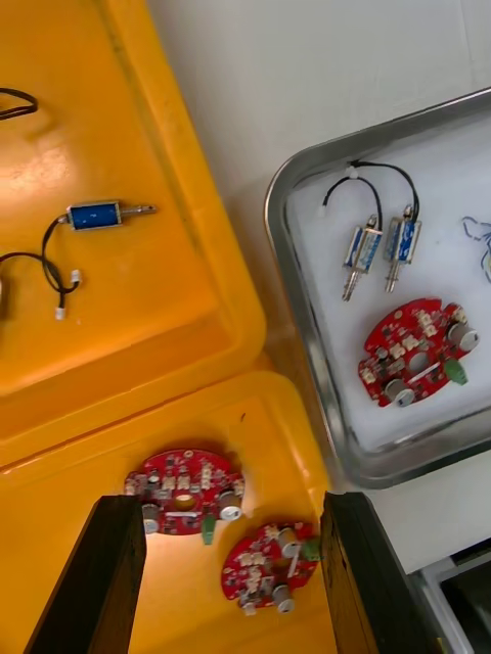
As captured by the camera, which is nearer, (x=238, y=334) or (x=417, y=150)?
(x=238, y=334)

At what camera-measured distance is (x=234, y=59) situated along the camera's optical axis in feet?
0.806

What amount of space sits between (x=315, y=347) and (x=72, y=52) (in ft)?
0.766

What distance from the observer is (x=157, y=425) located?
0.230 m

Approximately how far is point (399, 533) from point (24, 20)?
0.472 meters

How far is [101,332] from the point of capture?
0.907ft

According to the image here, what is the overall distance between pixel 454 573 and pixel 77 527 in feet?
1.928

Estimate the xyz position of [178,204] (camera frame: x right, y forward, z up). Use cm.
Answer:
(-3.7, 26.1, 7.3)

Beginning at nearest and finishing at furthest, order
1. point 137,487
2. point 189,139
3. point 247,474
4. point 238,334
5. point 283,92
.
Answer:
point 189,139, point 238,334, point 283,92, point 137,487, point 247,474

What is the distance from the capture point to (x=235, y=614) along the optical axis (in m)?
0.361

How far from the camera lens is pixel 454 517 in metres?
0.364

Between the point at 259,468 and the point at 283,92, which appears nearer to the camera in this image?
the point at 283,92

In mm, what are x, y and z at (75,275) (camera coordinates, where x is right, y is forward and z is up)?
(-104, 261, 27)

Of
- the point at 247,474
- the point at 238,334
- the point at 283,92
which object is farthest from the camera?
the point at 247,474

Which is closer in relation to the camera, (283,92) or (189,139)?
(189,139)

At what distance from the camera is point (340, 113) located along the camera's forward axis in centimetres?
26.2

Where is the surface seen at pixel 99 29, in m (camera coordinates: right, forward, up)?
(-0.079, 0.229, 0.167)

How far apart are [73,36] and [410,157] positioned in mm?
224

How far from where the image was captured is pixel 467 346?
0.943 feet

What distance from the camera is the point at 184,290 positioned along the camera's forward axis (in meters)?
0.277

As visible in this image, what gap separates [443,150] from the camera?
27.4 cm

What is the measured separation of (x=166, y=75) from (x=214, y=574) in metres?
0.373

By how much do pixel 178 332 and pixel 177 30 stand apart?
0.187 metres
